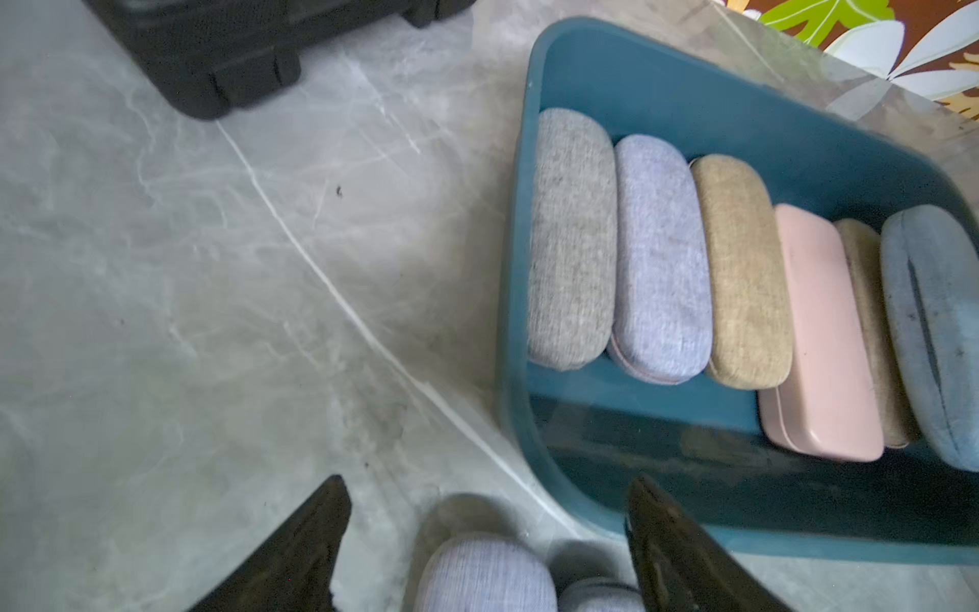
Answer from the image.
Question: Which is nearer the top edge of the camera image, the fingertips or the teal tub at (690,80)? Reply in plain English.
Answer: The teal tub at (690,80) is closer to the top edge than the fingertips.

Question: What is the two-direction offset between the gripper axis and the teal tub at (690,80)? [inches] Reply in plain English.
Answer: Slide 5.2 inches to the right and 4.3 inches up.

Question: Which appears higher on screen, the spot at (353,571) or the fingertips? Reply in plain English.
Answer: In the photo, the fingertips appear higher than the spot at (353,571).

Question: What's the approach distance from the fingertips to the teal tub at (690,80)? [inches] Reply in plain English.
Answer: 7.7 inches.

